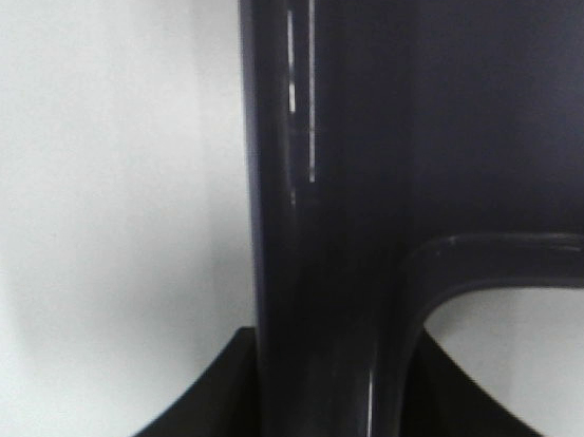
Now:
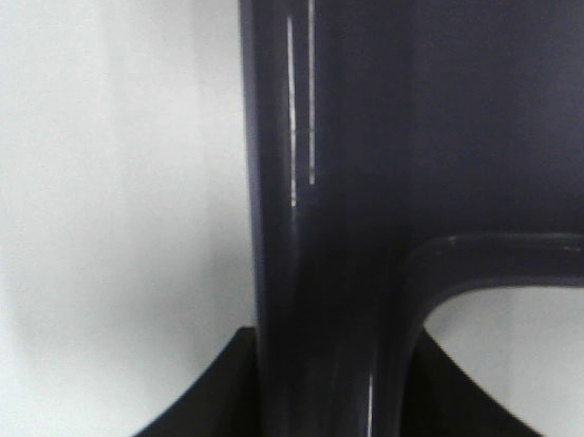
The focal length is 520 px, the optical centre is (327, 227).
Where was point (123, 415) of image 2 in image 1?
[123, 409]
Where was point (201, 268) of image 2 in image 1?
[202, 261]
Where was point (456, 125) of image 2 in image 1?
[460, 117]
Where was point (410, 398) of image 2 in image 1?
on the gripper
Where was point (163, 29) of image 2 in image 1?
[164, 19]
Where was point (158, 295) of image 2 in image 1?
[159, 288]
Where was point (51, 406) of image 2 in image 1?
[51, 400]
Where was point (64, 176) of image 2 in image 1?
[65, 168]
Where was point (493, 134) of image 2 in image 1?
[497, 127]
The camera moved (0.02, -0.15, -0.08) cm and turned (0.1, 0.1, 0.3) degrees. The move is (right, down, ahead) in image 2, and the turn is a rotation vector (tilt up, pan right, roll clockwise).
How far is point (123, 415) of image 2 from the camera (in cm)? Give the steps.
Same point in image 1: (123, 409)
Lens distortion: small
With the camera's turn undone = (123, 409) rotated by (-0.1, -0.1, -0.3) degrees = (123, 411)
Shift in y = 411 - 415 = -4 px, too small to triangulate
Depth ≈ 14.9 cm
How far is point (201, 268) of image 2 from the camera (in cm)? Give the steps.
Same point in image 1: (202, 261)
Lens distortion: small
With the camera's turn undone = (202, 261) rotated by (-0.1, -0.1, -0.3) degrees = (201, 263)
Shift in y = 263 - 268 = -5 px, too small to triangulate
Depth ≈ 13.5 cm
